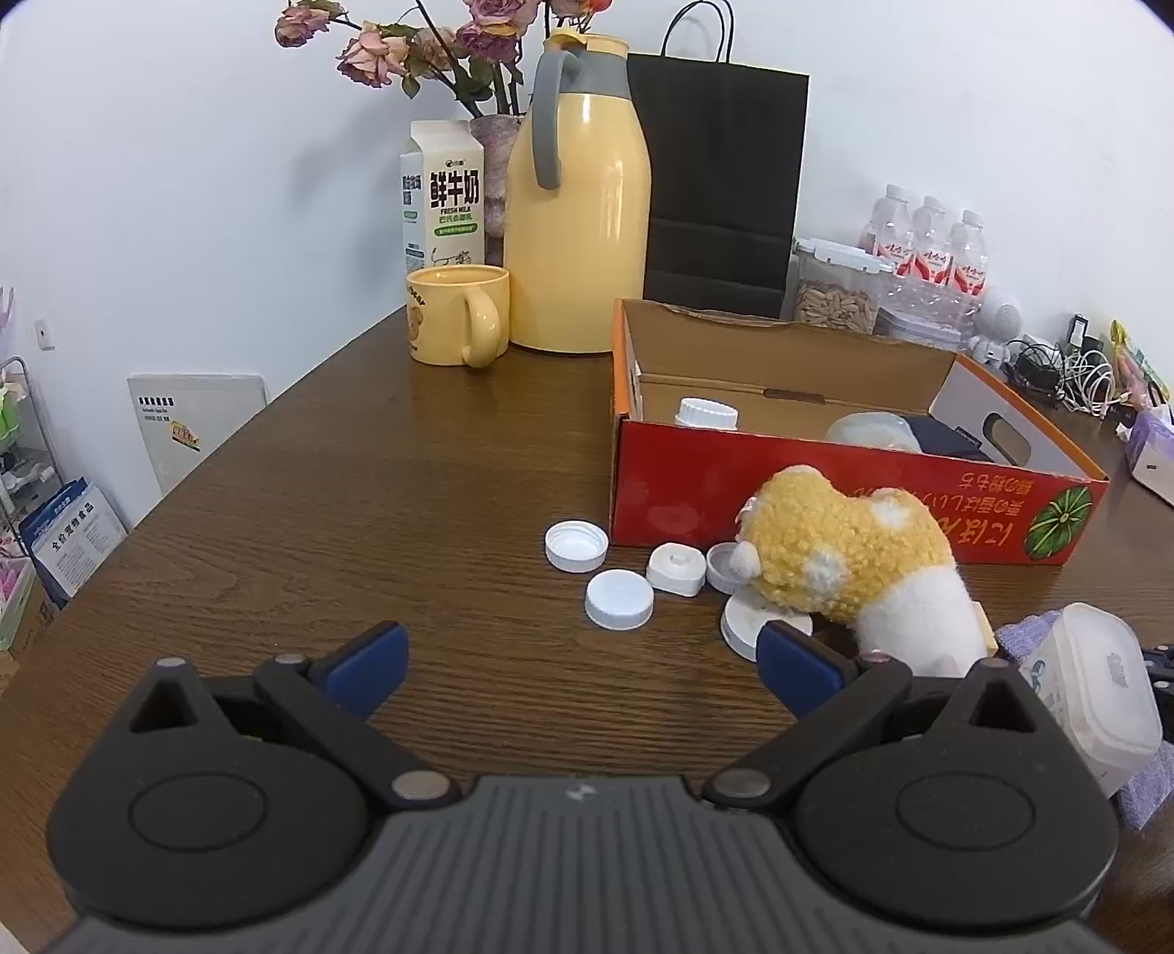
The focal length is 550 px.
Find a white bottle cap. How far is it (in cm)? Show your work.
Pixel: (617, 594)
Endpoints: (585, 600), (653, 600)
Span in pixels = 653 - 585 = 68 px
True span ~ 2.9 cm
Depth = focal length * true span / span in pixels = 550 * 2.9 / 68 = 23.5 cm
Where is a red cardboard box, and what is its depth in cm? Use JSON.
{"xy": [682, 485], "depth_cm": 24.8}
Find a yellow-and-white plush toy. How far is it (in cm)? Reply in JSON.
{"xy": [870, 564], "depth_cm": 19.8}
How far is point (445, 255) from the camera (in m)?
0.540
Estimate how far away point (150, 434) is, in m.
0.937
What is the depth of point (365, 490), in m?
0.305
